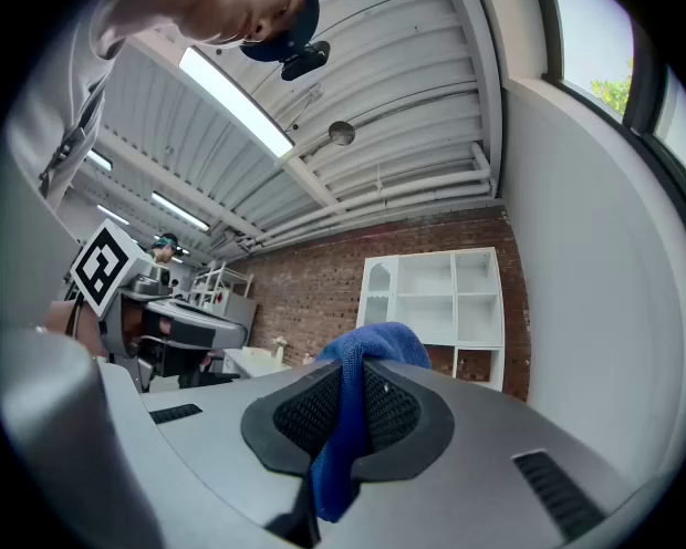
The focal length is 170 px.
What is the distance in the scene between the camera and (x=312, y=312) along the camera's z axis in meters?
1.984

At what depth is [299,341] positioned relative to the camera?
6.349ft

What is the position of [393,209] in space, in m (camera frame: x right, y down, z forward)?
(0.515, -0.670, 1.619)

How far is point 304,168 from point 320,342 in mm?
1930

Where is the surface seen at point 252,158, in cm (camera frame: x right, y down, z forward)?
(-113.1, -143.4, 171.6)

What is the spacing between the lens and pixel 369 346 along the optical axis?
98 mm

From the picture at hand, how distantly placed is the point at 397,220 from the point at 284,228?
61.44 inches

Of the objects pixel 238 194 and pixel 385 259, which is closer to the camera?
pixel 385 259

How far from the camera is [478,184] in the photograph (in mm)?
1066

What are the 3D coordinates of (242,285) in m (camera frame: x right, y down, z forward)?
(-2.202, 0.226, 3.394)

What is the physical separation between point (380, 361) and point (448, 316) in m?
1.282

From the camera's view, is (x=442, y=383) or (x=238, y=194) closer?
(x=442, y=383)

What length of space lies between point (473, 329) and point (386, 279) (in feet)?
2.395

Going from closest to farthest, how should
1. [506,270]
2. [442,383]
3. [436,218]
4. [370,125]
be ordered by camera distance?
[442,383] → [506,270] → [370,125] → [436,218]

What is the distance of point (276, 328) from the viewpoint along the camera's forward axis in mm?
2277

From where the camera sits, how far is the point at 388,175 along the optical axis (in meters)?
1.625

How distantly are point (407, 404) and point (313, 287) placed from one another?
2123 millimetres

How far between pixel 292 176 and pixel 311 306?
1.514 m

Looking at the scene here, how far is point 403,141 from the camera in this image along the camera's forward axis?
125.5cm

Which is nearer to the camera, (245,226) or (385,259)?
(385,259)

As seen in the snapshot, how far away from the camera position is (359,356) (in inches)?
3.78

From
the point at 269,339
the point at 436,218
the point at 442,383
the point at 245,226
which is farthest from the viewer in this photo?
the point at 245,226

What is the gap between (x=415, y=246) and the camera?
5.045 feet
